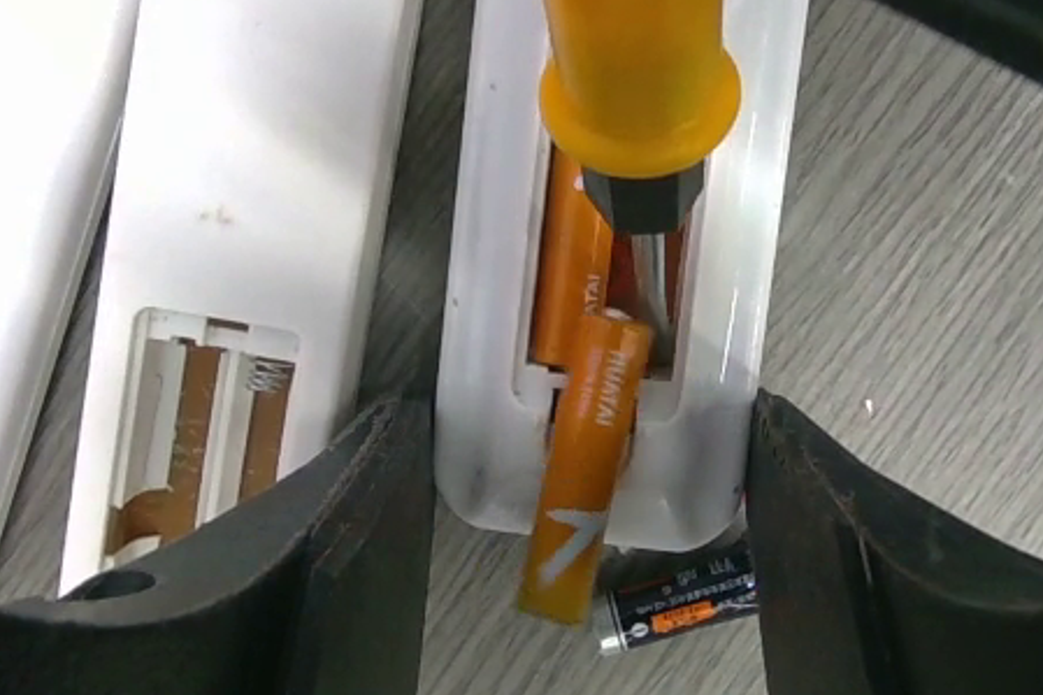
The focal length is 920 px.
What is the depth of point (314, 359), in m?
0.13
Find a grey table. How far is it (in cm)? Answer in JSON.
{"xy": [1030, 321], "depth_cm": 16.1}
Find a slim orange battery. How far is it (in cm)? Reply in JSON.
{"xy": [584, 493], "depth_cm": 13.1}
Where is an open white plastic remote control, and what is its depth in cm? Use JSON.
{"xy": [479, 205], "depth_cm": 13.3}
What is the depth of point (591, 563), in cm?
13.4
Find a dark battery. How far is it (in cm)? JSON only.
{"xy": [681, 605], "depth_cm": 15.3}
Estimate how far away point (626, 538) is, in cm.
13.9
